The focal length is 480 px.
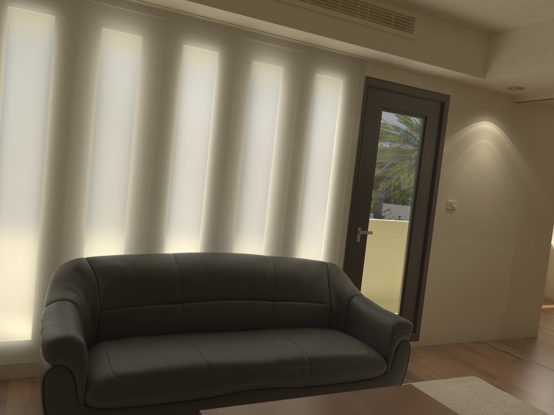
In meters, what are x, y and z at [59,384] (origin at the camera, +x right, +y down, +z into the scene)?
(-1.05, 0.86, 2.33)

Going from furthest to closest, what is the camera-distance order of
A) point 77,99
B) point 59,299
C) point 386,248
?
point 386,248, point 77,99, point 59,299

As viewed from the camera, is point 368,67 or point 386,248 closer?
point 368,67

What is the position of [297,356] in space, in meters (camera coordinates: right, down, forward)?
(0.13, 0.91, 2.94)

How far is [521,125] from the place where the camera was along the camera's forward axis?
5.08 m

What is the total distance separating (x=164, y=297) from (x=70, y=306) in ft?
1.94

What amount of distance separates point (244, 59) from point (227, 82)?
0.23 metres

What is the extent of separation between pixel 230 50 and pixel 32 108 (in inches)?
56.3

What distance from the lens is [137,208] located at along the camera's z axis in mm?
3414

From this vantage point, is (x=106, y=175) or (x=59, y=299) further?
(x=106, y=175)

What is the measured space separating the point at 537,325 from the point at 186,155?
14.9 feet

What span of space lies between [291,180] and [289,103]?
2.03ft

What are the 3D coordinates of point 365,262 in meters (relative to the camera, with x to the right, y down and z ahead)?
(0.82, 0.51, 4.44)

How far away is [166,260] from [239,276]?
51 centimetres

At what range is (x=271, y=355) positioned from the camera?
2893mm

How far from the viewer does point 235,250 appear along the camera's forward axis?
378cm

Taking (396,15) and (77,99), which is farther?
(396,15)

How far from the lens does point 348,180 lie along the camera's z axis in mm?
4174

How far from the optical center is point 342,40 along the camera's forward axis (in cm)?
368

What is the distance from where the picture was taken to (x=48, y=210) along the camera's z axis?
3164 mm

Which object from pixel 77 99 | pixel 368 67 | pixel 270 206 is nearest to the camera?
pixel 77 99

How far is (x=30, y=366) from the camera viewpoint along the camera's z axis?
10.6 ft

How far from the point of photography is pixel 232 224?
3.74m
